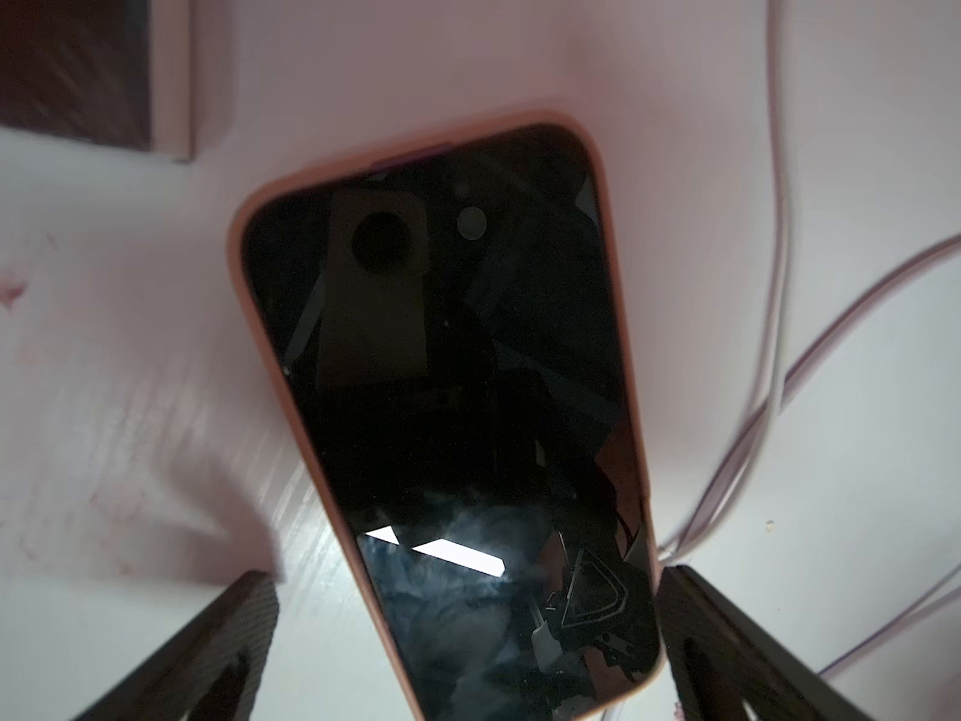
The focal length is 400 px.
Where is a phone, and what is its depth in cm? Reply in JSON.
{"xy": [425, 264], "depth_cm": 8.7}
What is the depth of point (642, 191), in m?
0.098
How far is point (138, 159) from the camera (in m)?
0.075
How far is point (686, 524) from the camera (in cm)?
12.8
